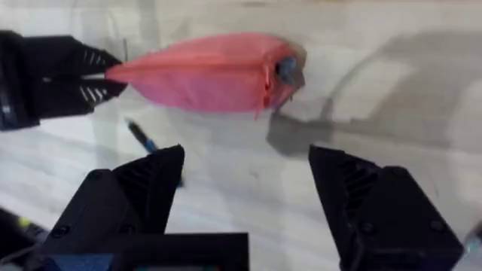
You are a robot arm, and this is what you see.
How wide is the pink bag, for grasping purposes?
(A) 8.5 centimeters (B) 15.1 centimeters
A
What's the physical length of the pink bag?
(A) 38.1 centimeters (B) 70.4 centimeters (C) 20.7 centimeters (D) 11.2 centimeters
C
